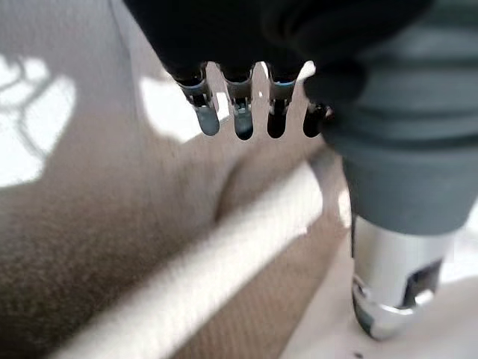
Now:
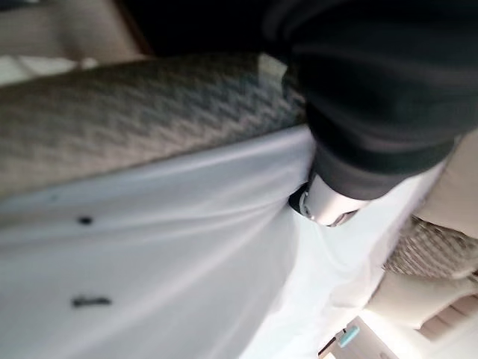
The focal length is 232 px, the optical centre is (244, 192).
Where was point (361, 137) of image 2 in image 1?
on the gripper
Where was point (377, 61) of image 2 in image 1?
on the gripper
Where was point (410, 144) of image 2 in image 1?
on the gripper
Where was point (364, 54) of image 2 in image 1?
on the gripper
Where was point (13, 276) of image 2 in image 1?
out of view
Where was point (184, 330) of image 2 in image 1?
out of view
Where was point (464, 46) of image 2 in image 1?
on the gripper
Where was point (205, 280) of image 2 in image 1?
out of view
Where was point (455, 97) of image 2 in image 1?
on the gripper
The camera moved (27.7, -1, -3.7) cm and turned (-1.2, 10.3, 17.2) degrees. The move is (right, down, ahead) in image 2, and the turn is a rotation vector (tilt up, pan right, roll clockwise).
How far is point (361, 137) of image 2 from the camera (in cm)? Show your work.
Match in image 1: it moves with the camera, so can't triangulate
Depth ≈ 9.6 cm
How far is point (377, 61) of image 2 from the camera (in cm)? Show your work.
Match in image 1: it moves with the camera, so can't triangulate
Depth ≈ 6.9 cm
